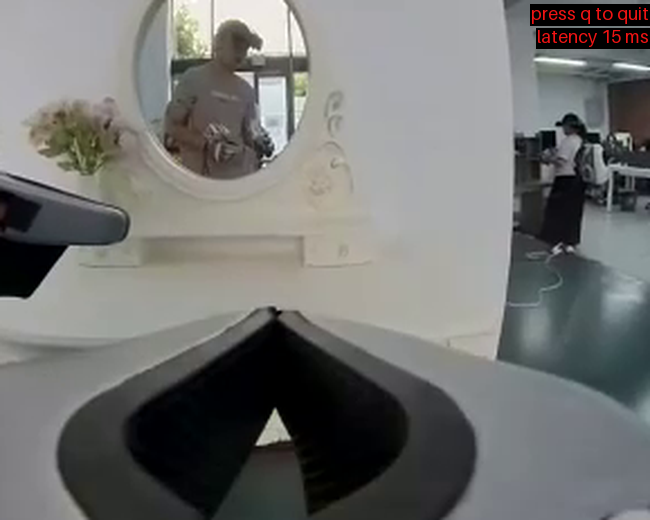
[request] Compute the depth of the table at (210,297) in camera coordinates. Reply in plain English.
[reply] Maybe 784 millimeters.
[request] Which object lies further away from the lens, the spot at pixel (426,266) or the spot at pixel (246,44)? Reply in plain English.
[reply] The spot at pixel (426,266) is deeper.
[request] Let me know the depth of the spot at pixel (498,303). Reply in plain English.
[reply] Estimated at 1148 millimeters.
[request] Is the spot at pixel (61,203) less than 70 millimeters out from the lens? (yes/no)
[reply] No
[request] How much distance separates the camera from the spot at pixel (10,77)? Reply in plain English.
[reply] About 582 millimeters from the camera.
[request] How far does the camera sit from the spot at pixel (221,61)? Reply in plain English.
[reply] Its depth is about 725 millimeters.
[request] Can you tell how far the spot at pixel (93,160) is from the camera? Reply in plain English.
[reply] About 637 millimeters from the camera.
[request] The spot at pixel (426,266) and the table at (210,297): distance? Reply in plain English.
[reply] roughly 604 millimeters
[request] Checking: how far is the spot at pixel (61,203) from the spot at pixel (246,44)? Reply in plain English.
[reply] About 754 millimeters, straight-line.
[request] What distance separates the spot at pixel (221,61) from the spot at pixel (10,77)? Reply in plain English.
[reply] Best guess: 603 millimeters.
